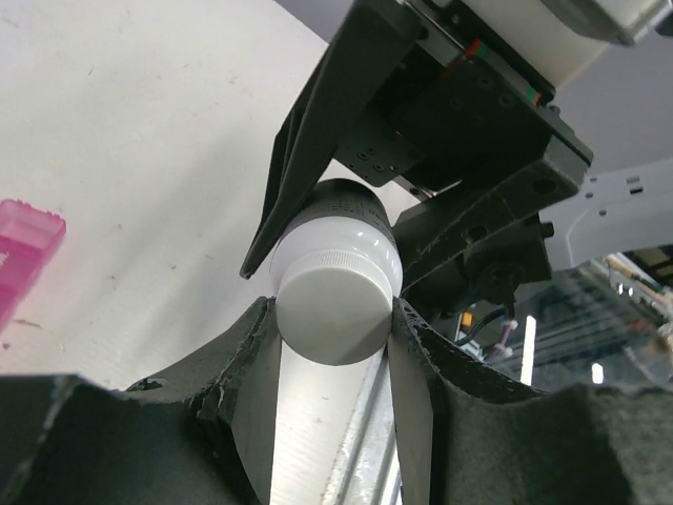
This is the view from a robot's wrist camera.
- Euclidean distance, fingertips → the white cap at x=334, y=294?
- 20 mm
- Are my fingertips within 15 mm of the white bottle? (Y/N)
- N
